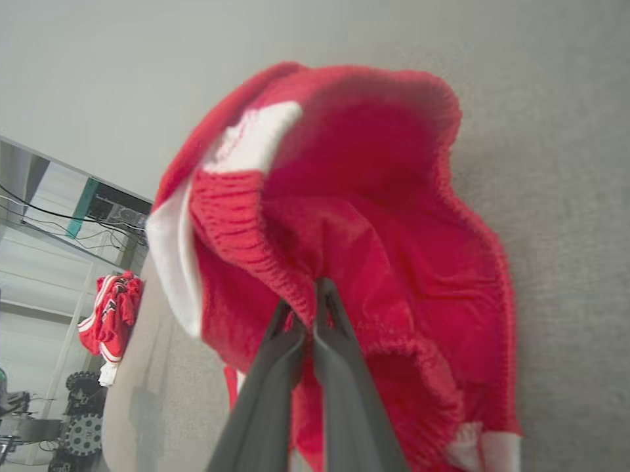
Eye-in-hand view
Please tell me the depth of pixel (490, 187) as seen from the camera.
14.2 centimeters
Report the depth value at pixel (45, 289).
213.1 centimeters
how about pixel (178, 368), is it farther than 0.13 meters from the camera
yes
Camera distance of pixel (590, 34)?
13.8 centimeters
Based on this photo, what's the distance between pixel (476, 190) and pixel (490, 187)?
0.6 centimeters
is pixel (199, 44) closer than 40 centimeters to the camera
no
